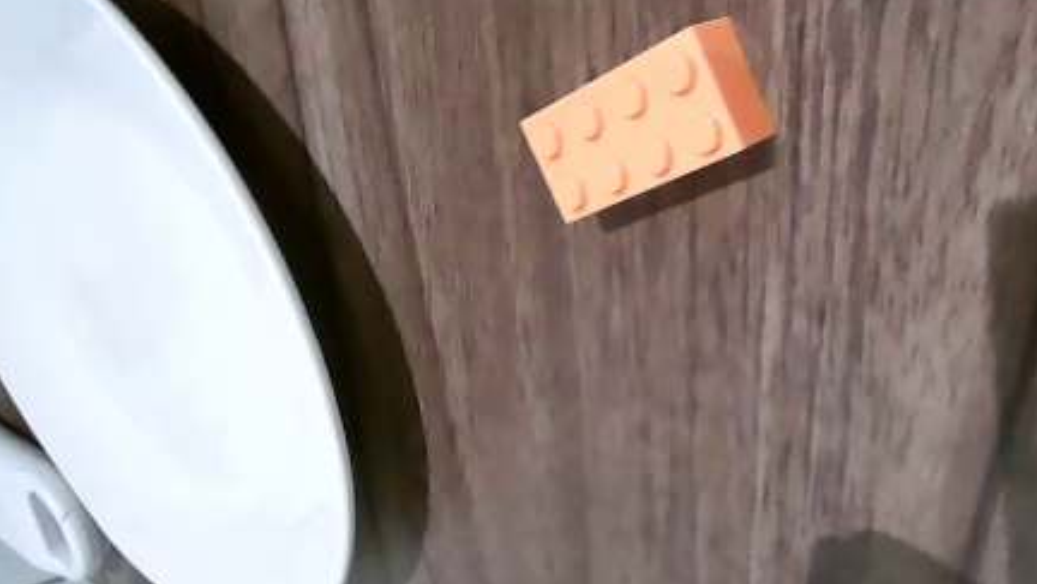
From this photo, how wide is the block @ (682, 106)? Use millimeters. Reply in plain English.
To grasp the block @ (682, 106), the gripper must open about 16 mm.

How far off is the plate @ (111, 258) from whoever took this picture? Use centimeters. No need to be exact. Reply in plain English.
The plate @ (111, 258) has a depth from the camera of 24 cm.

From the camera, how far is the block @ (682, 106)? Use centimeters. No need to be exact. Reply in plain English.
Looking through the camera, the block @ (682, 106) is about 11 cm away.

